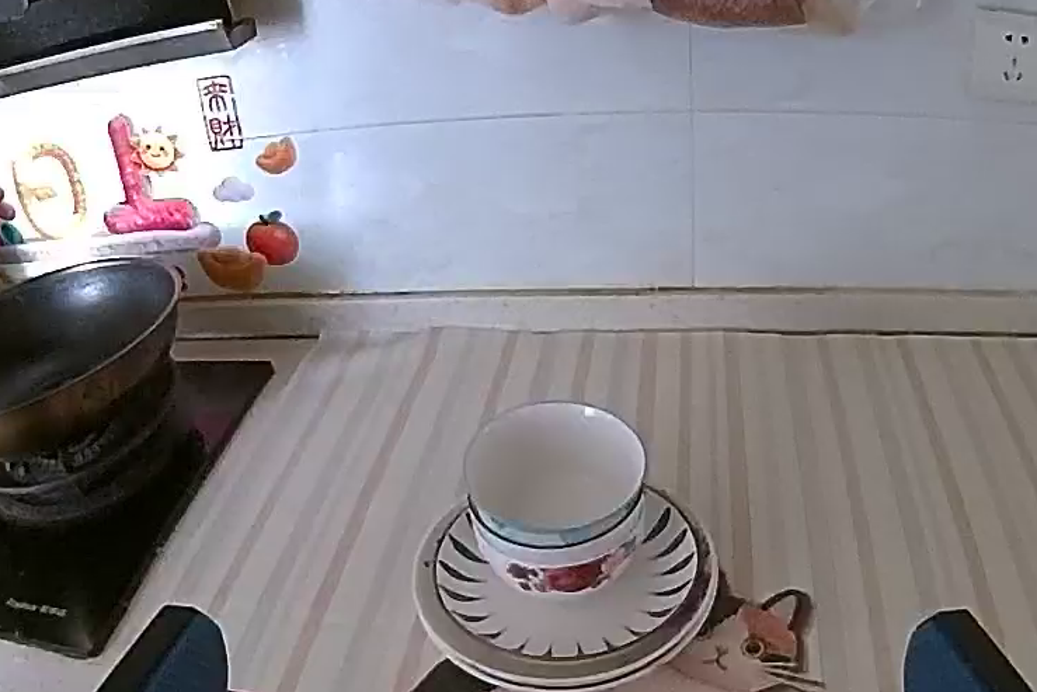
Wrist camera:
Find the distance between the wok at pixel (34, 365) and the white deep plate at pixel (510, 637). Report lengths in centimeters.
Around 54.7 centimeters.
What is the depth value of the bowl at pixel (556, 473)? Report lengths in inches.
I'd say 20.0 inches.
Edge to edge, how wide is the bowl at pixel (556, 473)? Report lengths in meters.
0.107 meters
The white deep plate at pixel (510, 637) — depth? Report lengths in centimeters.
I'd estimate 50.7 centimeters.
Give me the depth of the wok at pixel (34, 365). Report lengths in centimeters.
I'd say 72.5 centimeters.
